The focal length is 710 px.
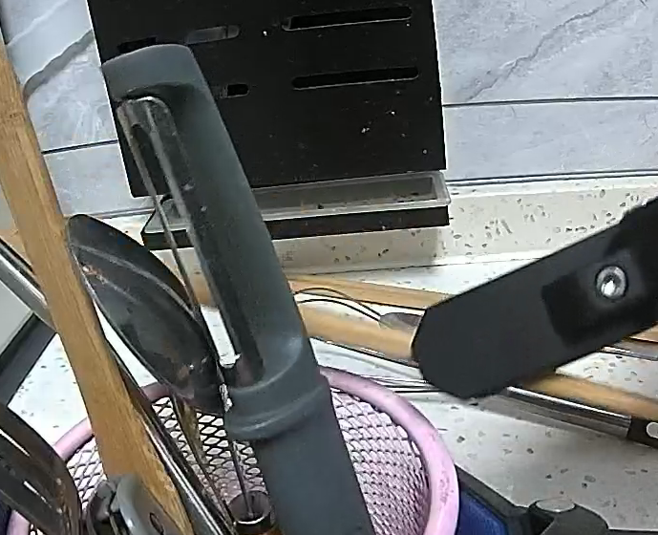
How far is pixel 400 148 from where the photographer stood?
339 millimetres

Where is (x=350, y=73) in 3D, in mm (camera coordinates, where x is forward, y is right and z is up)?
(326, 12, 91)

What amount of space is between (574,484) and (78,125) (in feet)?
1.069

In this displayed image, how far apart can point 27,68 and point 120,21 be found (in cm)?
9.7

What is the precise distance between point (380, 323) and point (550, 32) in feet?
0.601

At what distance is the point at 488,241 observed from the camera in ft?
1.321

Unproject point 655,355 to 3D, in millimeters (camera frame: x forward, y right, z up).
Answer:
(307, 155, -39)

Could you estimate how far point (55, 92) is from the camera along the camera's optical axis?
1.257ft

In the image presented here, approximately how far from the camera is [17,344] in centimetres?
36.0

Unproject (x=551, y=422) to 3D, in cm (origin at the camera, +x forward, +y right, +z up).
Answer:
(27.9, 9.3, -6.2)

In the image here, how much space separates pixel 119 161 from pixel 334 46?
0.158m

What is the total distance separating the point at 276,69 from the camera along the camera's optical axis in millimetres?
325

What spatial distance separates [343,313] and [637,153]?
0.651ft

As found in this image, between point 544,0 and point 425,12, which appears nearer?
point 425,12

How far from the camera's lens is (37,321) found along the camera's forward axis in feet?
1.258

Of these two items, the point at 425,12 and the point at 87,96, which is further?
the point at 87,96

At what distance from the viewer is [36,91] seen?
38.3 cm

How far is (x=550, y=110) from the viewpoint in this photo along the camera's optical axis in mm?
381

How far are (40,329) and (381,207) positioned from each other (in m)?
0.204

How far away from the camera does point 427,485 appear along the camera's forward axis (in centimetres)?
12.9
